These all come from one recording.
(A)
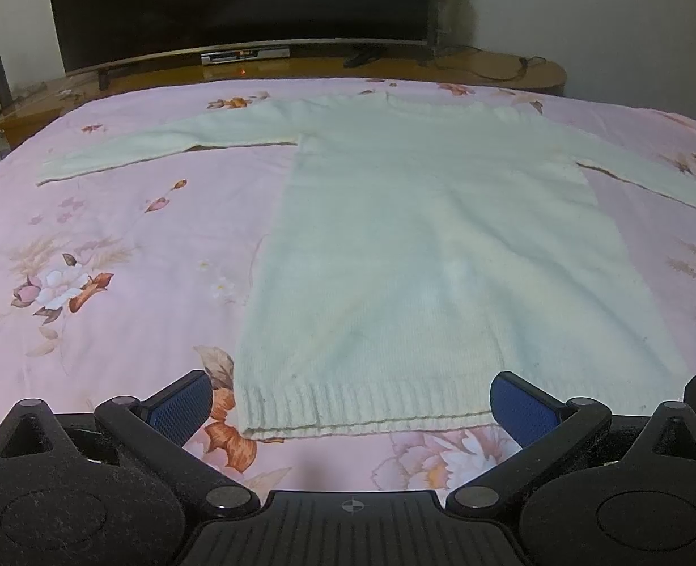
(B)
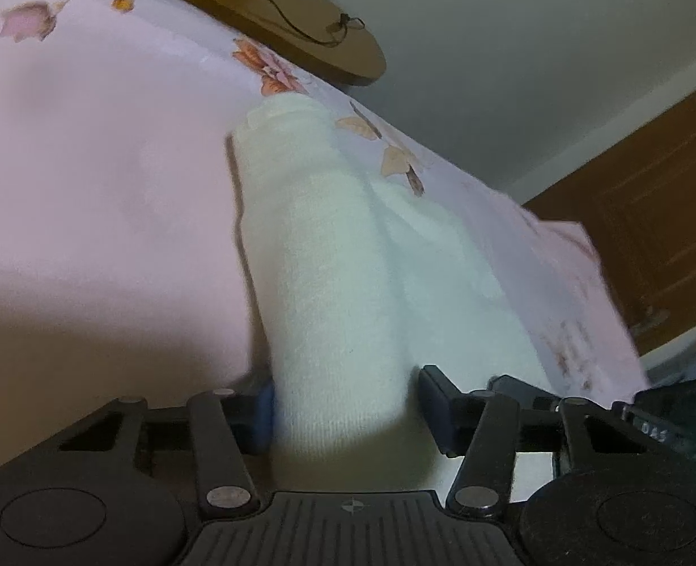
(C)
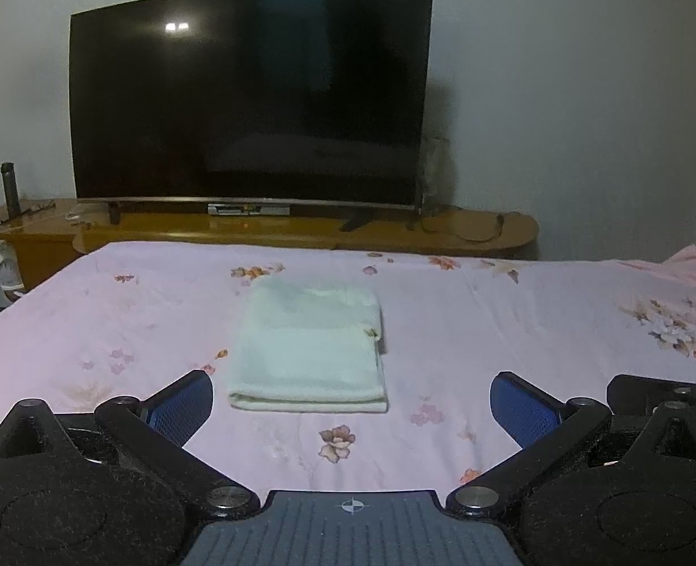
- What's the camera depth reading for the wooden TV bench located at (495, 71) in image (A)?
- 1067 mm.
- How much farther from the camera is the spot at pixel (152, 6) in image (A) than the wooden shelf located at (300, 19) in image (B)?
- 316 mm.
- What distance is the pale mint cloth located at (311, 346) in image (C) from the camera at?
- 606 mm.
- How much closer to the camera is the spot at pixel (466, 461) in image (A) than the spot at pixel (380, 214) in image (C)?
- 1226 mm.
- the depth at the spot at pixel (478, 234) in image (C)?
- 1350 mm.
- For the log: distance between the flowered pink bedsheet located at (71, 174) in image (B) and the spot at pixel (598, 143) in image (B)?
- 1955 mm.
